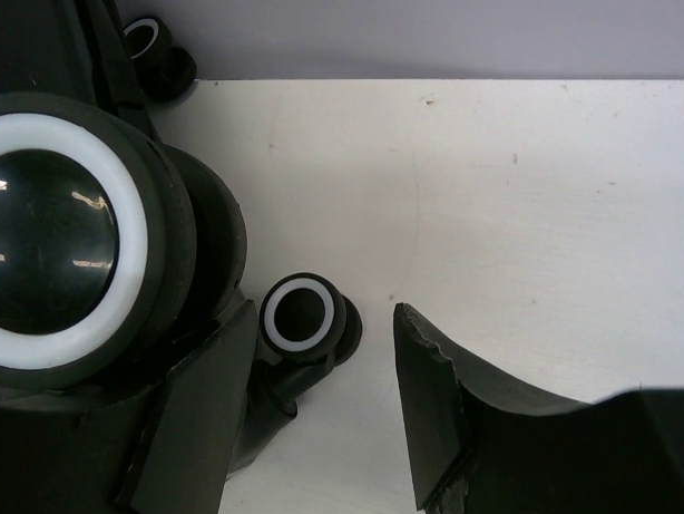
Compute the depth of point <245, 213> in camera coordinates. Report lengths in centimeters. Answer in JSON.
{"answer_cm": 35.4}
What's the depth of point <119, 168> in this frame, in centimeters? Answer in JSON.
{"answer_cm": 8.4}
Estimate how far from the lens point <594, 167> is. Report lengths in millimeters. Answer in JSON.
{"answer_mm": 293}
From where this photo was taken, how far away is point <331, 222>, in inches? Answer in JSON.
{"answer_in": 13.0}
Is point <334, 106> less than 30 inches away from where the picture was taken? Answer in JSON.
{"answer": true}
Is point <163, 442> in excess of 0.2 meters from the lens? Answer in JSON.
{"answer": false}
